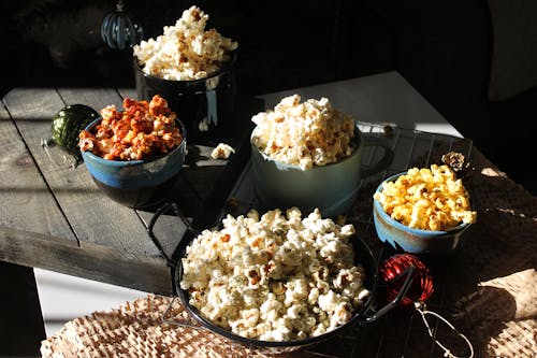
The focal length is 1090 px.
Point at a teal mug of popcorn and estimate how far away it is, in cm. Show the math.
Position in the image: (306, 169)
Edges: (251, 156), (389, 165)
Apparent span = sqrt((389 - 251)^2 + (165 - 156)^2) = 138 px
Actual span ≈ 15.4 cm
Depth = focal length * actual span / apparent span = 1090 * 15.4 / 138 = 121.6 cm
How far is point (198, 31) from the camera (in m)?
1.284
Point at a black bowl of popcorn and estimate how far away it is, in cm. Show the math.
Position in the image: (279, 281)
Edges: (174, 276), (408, 285)
Apparent span = sqrt((408 - 174)^2 + (285 - 276)^2) = 234 px
Actual span ≈ 23.1 cm
Depth = focal length * actual span / apparent span = 1090 * 23.1 / 234 = 107.6 cm
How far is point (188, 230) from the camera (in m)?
1.211
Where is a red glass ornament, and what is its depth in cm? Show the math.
Position in the image: (398, 275)
Edges: (385, 260), (430, 296)
Apparent span = sqrt((430 - 385)^2 + (296 - 260)^2) = 58 px
Actual span ≈ 5.9 cm
Depth = focal length * actual span / apparent span = 1090 * 5.9 / 58 = 110.9 cm
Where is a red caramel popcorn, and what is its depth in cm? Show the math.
Position in the image: (133, 131)
Edges: (78, 143), (175, 122)
Apparent span = sqrt((175 - 78)^2 + (143 - 122)^2) = 99 px
Actual span ≈ 10.9 cm
Depth = focal length * actual span / apparent span = 1090 * 10.9 / 99 = 120.0 cm
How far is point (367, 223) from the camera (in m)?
1.252
